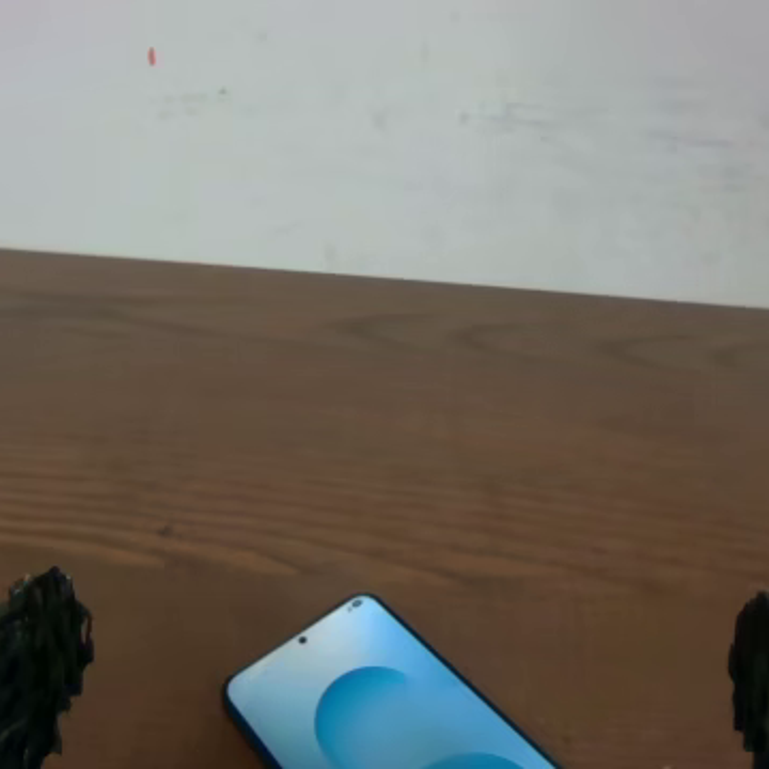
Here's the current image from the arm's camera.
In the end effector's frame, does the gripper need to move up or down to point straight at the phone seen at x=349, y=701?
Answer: down
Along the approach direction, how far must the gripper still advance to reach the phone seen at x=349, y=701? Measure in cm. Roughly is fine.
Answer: 11
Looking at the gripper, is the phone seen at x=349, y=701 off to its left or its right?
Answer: left
